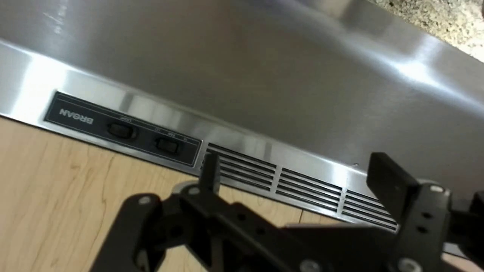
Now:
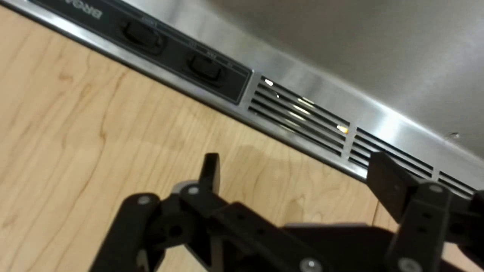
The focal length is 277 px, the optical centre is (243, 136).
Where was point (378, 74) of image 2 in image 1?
[291, 134]
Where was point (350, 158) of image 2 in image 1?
[277, 191]
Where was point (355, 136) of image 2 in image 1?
[281, 175]
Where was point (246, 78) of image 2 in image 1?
[197, 146]
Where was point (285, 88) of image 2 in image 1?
[226, 149]
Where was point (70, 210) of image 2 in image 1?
[90, 251]
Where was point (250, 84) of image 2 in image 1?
[201, 150]
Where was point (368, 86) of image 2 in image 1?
[287, 139]
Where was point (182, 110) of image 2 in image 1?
[155, 175]
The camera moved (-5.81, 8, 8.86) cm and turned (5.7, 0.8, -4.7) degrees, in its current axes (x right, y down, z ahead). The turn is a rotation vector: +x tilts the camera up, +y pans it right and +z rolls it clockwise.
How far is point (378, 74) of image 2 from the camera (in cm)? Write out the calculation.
Same point in image 1: (291, 134)
Lens distortion: small
Without the rotation = (291, 134) rotated by (-5.7, -0.8, 4.7) degrees = (286, 165)
Shift in x = 286 - 378 = -92 px
Pixels from centre = 286 - 243 = 43 px
Depth = (focal length · move right - pixels from centre · move ahead) / shift = (277 · (-5.81) - 43 · 8.86) / (-92) = (-1609.37 - 380.98) / (-92) = -1990.35 / (-92) = 21.6 cm
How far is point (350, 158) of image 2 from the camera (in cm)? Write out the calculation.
Same point in image 1: (277, 191)
Lens distortion: small
Without the rotation = (277, 191) rotated by (-5.7, -0.8, 4.7) degrees = (268, 223)
Shift in x = 268 - 350 = -82 px
Pixels from centre = 268 - 243 = 25 px
Depth = (focal length · move right - pixels from centre · move ahead) / shift = (277 · (-5.81) - 25 · 8.86) / (-82) = (-1609.37 - 221.5) / (-82) = -1830.87 / (-82) = 22.3 cm
